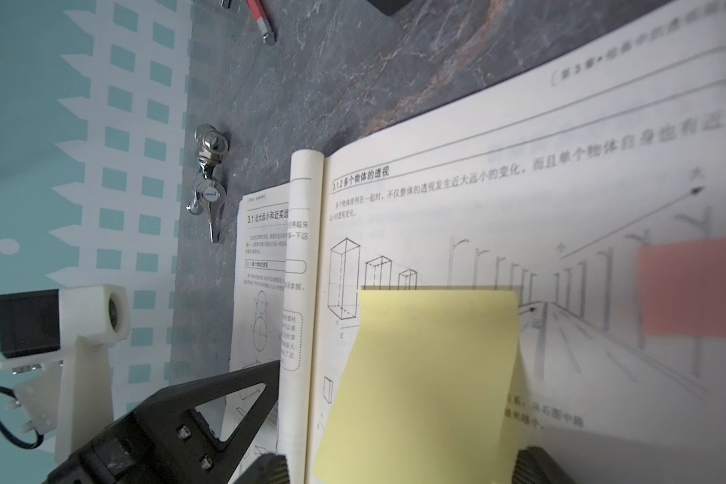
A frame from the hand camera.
**With the origin at the page at <672, 136> and x increasing to the left in the image, is the yellow sticky note at <406, 457>'s x coordinate positive or negative?**
positive

**Shifting the gripper to the camera's left: is that moving closer to the page at <672, 136>?**
no

